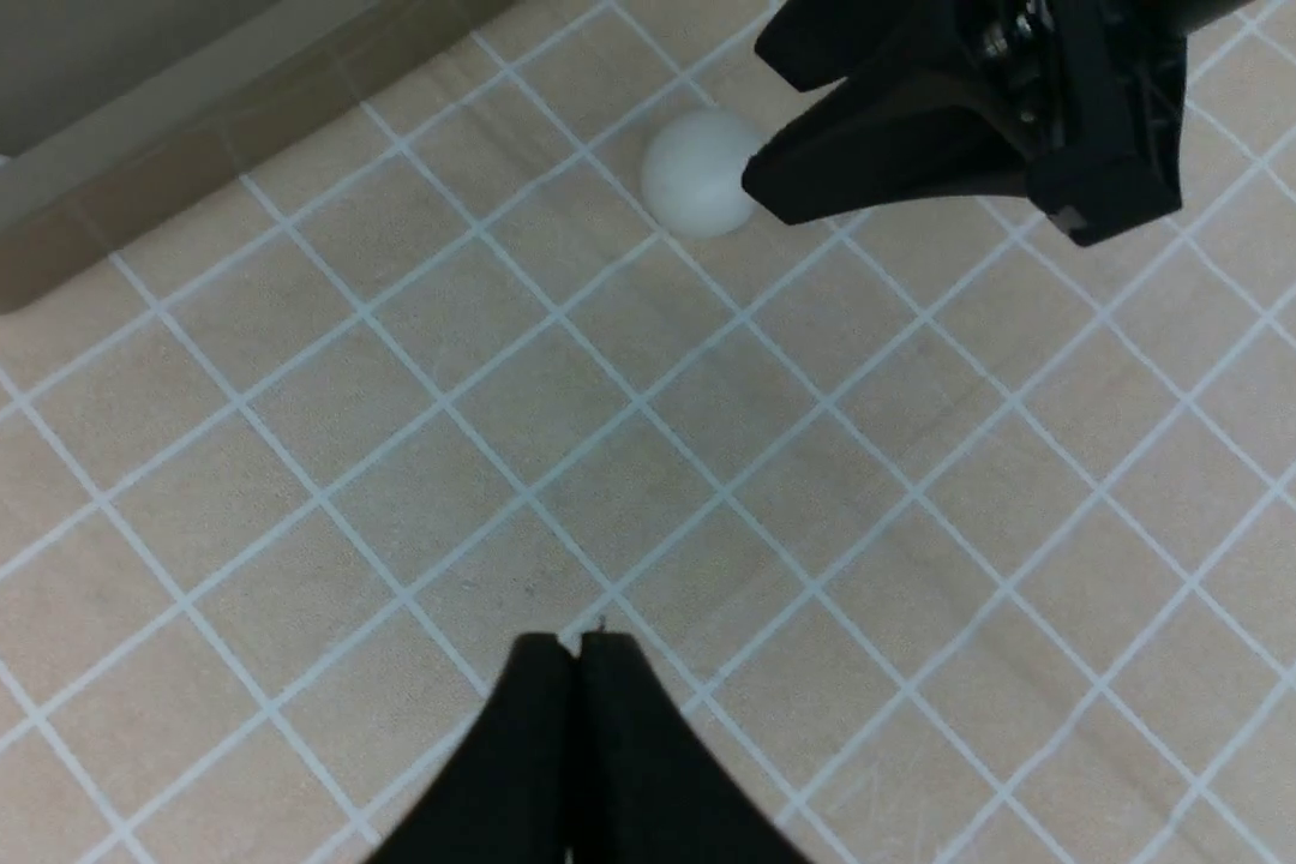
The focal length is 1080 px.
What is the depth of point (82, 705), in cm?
29.8
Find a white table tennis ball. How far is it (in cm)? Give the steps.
Pixel: (703, 148)
Opposite edges: (692, 238), (707, 109)
Apparent size = sqrt((707 - 692)^2 + (238 - 109)^2) = 130 px
True size ≈ 4.0 cm
Depth = focal length * true size / apparent size = 1080 * 4.0 / 130 = 33.2 cm
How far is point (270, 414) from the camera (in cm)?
33.0
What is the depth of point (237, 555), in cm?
31.6
